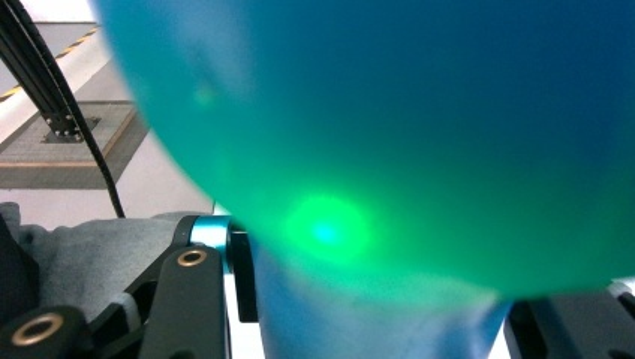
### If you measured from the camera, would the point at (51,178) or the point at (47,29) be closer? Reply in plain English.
Of the point at (47,29) and the point at (51,178), the one nearer the lens is the point at (51,178).

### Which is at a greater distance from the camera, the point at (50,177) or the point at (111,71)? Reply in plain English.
Depth comparison of the point at (50,177) and the point at (111,71): the farther is the point at (111,71).

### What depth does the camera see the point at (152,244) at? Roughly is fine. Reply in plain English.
In this image, the depth of the point at (152,244) is roughly 0.3 meters.

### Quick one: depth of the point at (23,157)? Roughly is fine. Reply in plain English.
The picture puts the point at (23,157) at a depth of 1.3 meters.

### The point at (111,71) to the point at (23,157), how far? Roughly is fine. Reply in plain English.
The distance from the point at (111,71) to the point at (23,157) is 0.8 meters.

